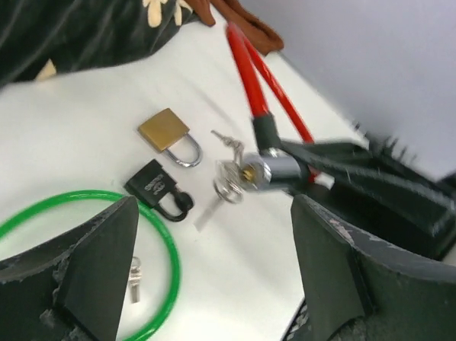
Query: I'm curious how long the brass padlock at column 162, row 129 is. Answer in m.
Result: 0.099 m.
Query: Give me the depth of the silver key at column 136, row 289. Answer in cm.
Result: 38.7 cm.
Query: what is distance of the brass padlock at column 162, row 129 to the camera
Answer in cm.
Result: 49.9 cm.
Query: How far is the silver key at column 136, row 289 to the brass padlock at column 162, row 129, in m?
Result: 0.228 m.
